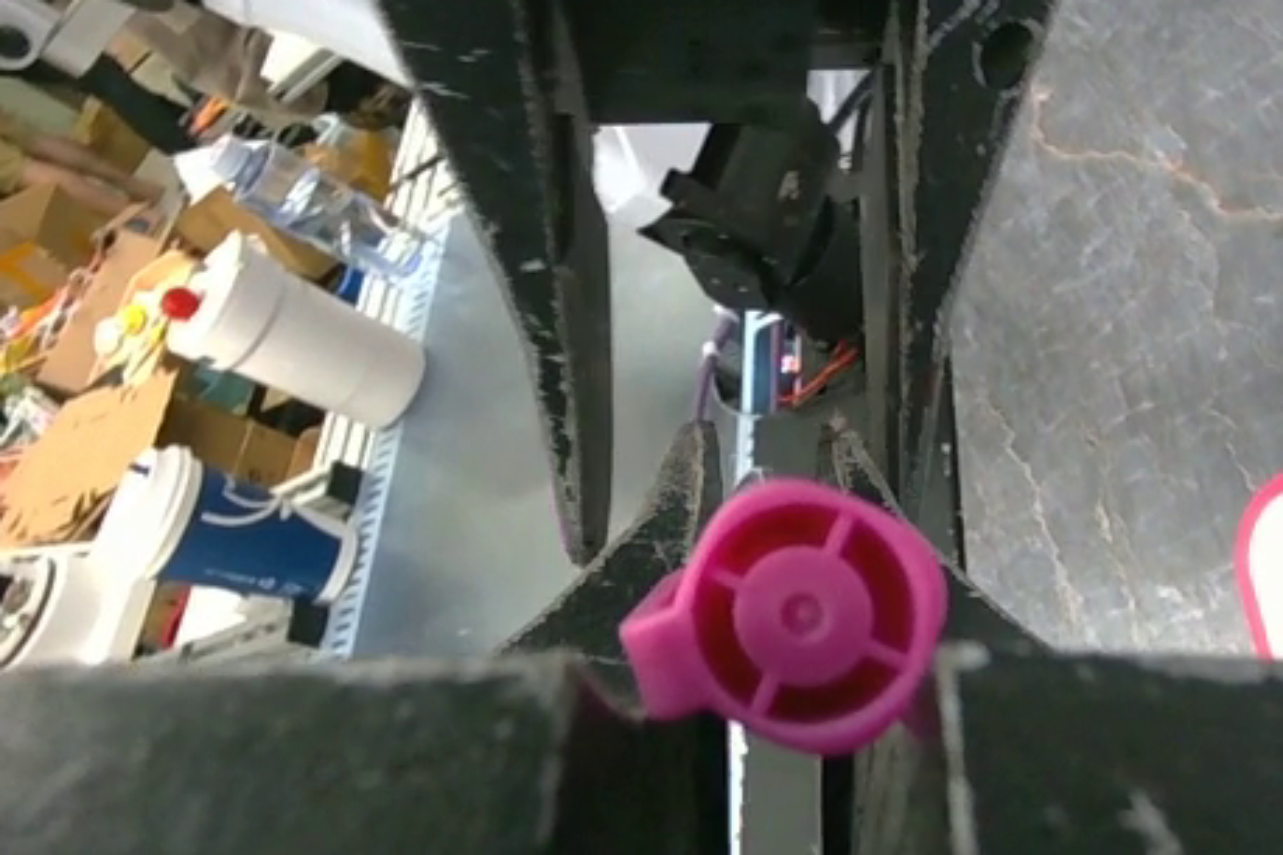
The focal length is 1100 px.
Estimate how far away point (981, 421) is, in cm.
49.7
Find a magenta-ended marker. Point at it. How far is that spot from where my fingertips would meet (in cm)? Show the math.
Where the fingertips would meet: pixel (774, 452), depth: about 14.9 cm
Magenta-ended marker: pixel (799, 623), depth: about 7.1 cm
Ahead = object depth - fingertip depth = 7.1 - 14.9 = -7.8 cm
Right of the fingertips: about 0.3 cm
Down from the fingertips: about 0.2 cm
Straight-line distance = sqrt(ahead^2 + right^2 + down^2) = sqrt((-7.8)^2 + 0.3^2 + 0.2^2) = 7.8 cm
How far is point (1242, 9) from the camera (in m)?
0.507
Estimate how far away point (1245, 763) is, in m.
0.033
